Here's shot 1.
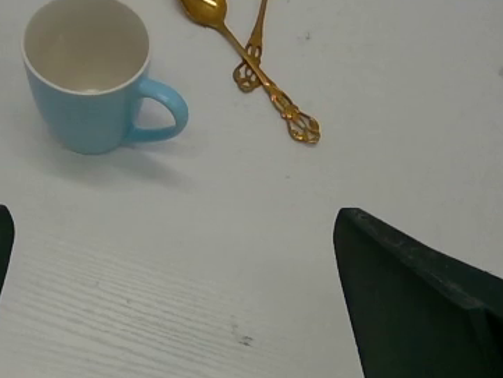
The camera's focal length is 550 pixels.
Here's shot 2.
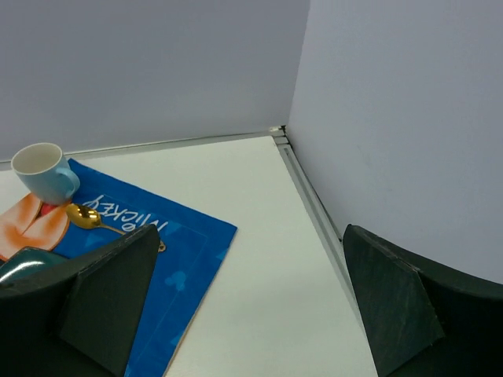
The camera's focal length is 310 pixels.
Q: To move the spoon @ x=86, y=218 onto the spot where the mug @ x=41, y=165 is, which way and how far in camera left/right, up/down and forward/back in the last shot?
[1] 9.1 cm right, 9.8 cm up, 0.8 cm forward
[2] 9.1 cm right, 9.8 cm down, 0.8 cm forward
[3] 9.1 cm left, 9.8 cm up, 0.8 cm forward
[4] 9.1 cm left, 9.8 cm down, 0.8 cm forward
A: [3]
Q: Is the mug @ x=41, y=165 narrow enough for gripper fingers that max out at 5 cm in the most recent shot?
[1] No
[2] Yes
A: [1]
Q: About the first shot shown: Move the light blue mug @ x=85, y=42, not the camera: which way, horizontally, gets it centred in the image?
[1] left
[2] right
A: [2]
